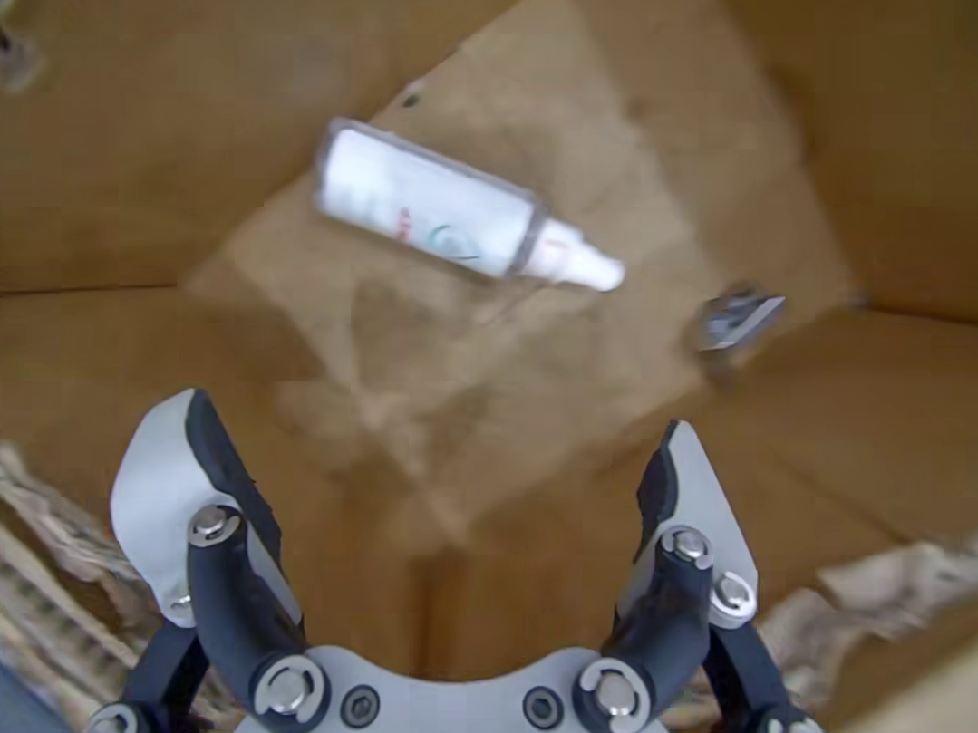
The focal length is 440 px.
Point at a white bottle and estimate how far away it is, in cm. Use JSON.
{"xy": [440, 207], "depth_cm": 17.4}
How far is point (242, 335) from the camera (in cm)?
22.9
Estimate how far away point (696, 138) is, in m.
0.199
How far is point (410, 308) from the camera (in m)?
0.224
